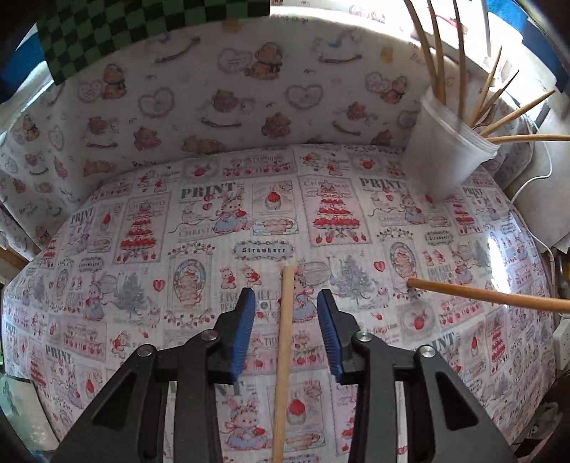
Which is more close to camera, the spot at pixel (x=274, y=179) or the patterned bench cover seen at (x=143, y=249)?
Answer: The patterned bench cover seen at (x=143, y=249).
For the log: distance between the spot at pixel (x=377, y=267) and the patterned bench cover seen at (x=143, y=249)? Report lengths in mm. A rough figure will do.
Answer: 195 millimeters.
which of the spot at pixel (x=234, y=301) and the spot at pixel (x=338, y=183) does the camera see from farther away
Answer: The spot at pixel (x=338, y=183).
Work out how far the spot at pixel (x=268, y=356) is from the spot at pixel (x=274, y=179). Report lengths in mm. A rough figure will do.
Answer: 147 millimeters.
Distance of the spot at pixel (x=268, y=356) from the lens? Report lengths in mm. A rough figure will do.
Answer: 130 millimeters.
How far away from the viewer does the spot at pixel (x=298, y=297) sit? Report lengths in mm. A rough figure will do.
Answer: 148 millimeters.
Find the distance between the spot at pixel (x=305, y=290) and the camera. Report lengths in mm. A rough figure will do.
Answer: 149 millimeters.
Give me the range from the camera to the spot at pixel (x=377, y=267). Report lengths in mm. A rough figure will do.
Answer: 161 millimeters.
